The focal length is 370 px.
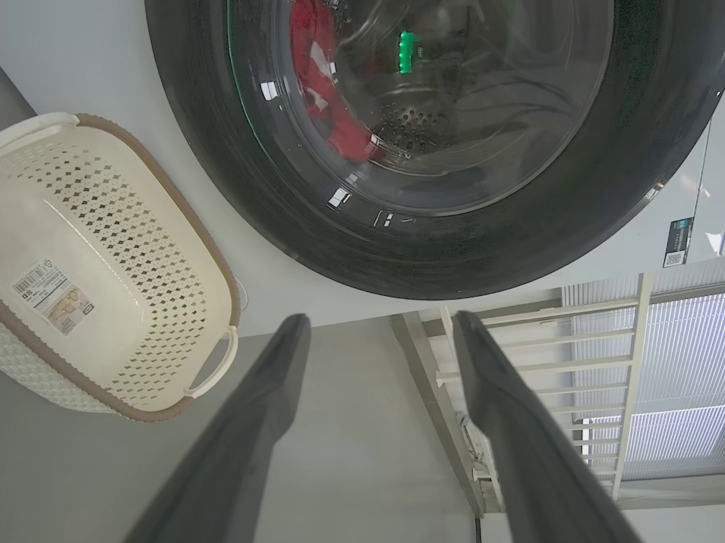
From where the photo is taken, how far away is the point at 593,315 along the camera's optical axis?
4.262ft

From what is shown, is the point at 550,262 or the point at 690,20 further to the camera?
the point at 550,262

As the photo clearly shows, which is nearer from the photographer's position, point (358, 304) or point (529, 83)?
point (529, 83)

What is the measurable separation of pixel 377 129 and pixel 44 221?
395 millimetres

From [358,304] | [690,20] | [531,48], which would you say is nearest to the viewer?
[690,20]

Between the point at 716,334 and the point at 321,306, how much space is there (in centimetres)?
154.8

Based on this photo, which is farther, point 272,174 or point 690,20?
point 272,174

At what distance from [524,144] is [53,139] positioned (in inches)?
17.64

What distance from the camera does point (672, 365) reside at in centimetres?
137.3

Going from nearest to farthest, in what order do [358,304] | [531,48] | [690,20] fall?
1. [690,20]
2. [531,48]
3. [358,304]

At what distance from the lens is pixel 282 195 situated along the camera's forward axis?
1.248 feet

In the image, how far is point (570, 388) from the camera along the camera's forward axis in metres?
1.51

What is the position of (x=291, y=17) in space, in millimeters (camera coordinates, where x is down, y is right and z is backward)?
(-246, -68, -346)

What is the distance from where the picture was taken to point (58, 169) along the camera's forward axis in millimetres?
393

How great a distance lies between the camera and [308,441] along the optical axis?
80.8 cm

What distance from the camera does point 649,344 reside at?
1.33 metres

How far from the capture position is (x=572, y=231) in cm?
35.0

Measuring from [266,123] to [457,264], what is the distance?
0.24m

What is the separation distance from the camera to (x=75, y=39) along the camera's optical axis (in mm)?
355

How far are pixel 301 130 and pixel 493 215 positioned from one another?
0.22m

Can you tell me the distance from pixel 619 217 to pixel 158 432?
1.993 feet

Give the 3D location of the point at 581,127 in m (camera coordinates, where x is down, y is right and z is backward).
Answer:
(-0.129, 0.196, -0.313)

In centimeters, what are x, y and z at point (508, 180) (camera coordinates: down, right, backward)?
(-9.3, 14.9, -36.5)
